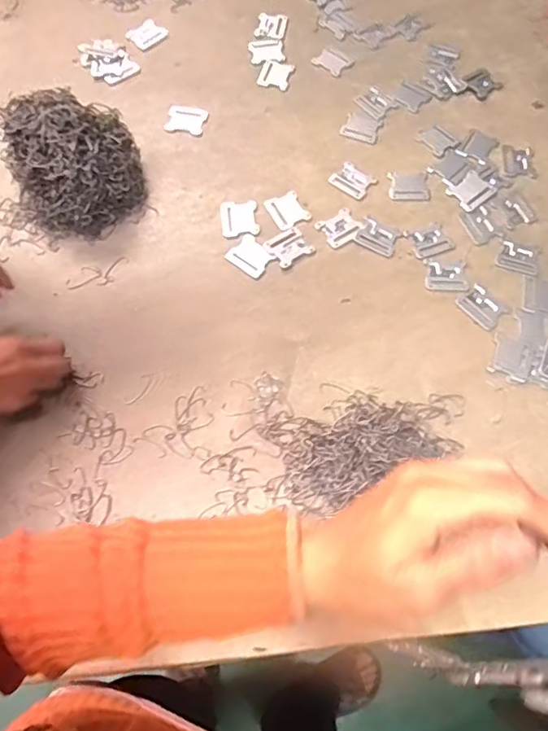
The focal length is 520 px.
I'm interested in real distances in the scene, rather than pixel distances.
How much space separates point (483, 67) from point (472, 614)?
2.453 feet

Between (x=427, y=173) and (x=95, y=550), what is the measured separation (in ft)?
2.042

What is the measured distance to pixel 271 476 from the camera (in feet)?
1.756

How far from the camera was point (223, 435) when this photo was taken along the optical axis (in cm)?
55.5

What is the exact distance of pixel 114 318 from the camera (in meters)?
0.615

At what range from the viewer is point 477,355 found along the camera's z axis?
0.587 meters

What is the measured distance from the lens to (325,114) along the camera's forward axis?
746 millimetres

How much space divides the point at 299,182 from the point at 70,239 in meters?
0.305

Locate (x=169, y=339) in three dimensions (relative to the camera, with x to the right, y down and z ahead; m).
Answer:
(-0.120, -0.030, 0.601)

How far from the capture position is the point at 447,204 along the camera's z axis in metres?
0.678

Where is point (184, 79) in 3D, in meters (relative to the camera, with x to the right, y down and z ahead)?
(-0.136, -0.432, 0.791)

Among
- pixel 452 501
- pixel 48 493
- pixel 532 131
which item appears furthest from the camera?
pixel 532 131

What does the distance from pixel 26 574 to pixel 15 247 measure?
1.647 feet

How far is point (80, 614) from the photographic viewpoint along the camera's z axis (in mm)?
274

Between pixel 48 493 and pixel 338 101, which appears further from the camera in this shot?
pixel 338 101

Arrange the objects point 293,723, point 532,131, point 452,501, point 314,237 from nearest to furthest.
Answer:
point 452,501, point 314,237, point 532,131, point 293,723

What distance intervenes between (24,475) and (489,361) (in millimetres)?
511

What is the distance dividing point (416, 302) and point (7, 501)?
0.492m

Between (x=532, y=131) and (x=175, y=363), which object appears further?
(x=532, y=131)

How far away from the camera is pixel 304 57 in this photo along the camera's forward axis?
0.802 meters

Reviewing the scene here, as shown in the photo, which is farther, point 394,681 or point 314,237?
point 394,681

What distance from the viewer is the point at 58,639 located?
27.6 cm

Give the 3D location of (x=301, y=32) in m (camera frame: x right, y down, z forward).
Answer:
(0.043, -0.526, 0.826)
